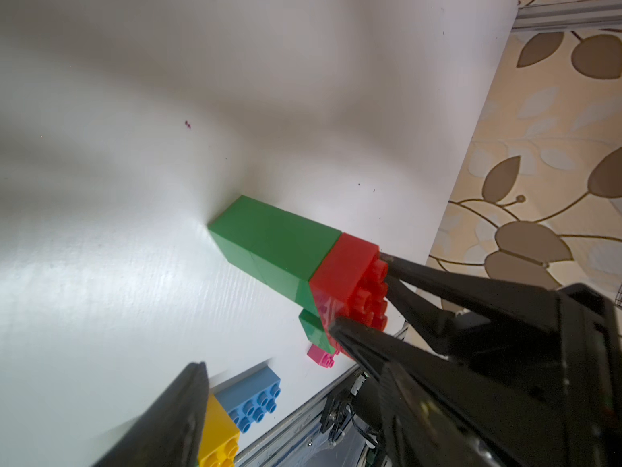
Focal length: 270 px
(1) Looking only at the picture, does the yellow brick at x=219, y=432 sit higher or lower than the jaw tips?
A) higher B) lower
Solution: B) lower
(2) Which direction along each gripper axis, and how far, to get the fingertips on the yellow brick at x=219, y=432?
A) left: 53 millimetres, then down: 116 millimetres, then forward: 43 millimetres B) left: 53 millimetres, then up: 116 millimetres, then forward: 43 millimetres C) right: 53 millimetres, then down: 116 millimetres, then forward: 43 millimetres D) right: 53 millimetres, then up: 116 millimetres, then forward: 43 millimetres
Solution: A) left: 53 millimetres, then down: 116 millimetres, then forward: 43 millimetres
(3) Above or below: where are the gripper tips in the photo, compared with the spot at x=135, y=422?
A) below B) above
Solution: B) above
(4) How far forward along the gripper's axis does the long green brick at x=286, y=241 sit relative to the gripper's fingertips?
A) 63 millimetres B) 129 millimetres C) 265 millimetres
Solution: A) 63 millimetres
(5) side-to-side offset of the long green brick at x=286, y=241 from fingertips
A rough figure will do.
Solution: left: 5 millimetres
